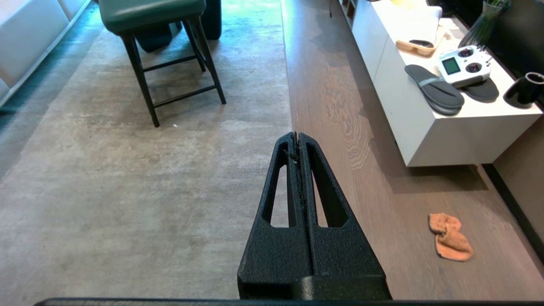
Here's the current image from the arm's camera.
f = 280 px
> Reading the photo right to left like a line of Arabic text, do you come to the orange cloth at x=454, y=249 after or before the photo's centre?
Before.
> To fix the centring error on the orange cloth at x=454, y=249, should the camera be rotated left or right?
Right.
